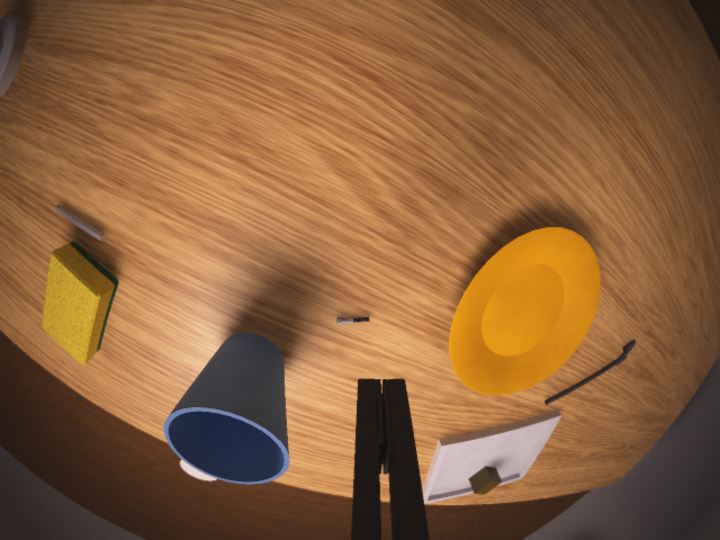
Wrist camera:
**Question:** what is distance of the plate at [525, 312] to the camera
Use cm.
**Answer:** 23.4

**Question:** what is distance of the tray at [488, 453] to the camera
Use cm.
**Answer:** 31.2

**Question:** what is distance of the bolt at [348, 321] to the camera
Use cm.
**Answer:** 21.8

**Question:** what is distance of the block at [485, 480] to the camera
Use cm.
**Answer:** 30.7

